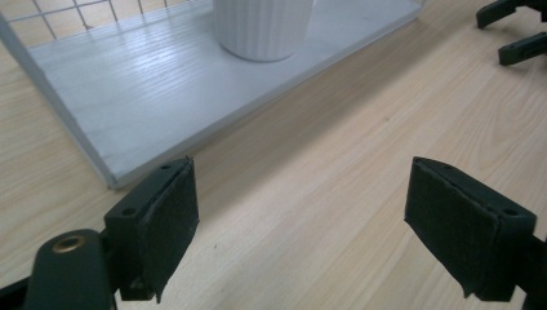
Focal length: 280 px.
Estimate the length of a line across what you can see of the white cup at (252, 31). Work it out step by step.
Physical span ≈ 7.4 cm
Edges: (216, 31), (305, 31)
Span in pixels = 305 − 216 = 89 px
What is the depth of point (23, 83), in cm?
21.6
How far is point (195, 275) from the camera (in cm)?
15.2
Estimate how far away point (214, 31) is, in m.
0.260
